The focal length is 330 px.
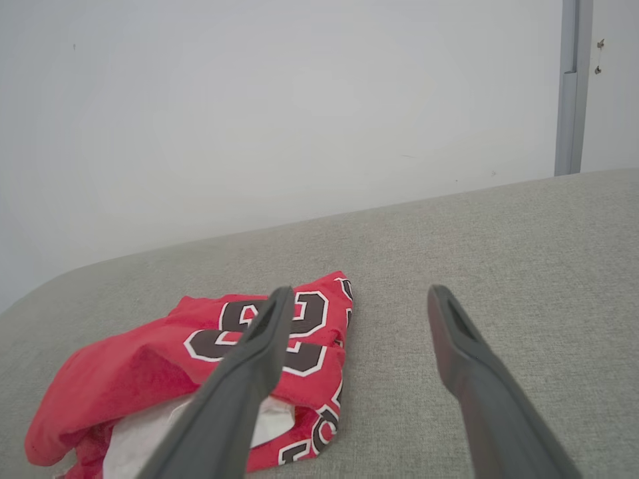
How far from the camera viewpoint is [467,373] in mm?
73

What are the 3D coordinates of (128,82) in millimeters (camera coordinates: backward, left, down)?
(-593, 330, -273)

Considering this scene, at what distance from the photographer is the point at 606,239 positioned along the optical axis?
0.862 ft

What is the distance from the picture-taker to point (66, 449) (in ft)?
0.692

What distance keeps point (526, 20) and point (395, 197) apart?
342 millimetres

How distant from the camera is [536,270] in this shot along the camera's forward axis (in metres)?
0.257

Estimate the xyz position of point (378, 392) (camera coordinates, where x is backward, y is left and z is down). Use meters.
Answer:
(-0.214, -0.039, 0.100)

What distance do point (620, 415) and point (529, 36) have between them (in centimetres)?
53.3

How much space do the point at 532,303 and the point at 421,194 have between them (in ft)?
1.339

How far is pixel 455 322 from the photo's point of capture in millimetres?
84

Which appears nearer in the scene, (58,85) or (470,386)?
(470,386)

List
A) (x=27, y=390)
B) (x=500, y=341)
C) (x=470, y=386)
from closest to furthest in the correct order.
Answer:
1. (x=470, y=386)
2. (x=500, y=341)
3. (x=27, y=390)

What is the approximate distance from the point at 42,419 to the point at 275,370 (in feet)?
0.722

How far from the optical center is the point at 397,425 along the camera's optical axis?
0.635ft

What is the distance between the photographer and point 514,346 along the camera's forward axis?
8.17 inches

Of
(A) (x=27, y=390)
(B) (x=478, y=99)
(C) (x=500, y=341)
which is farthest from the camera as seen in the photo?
(B) (x=478, y=99)

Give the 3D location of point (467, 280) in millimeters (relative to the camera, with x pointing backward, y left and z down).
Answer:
(-269, -125, 35)

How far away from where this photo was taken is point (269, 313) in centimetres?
9.3

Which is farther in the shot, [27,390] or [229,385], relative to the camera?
[27,390]

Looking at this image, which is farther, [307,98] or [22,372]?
[307,98]

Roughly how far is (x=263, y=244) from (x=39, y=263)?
752 mm

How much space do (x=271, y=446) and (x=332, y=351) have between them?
6.3 cm

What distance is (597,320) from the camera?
204mm
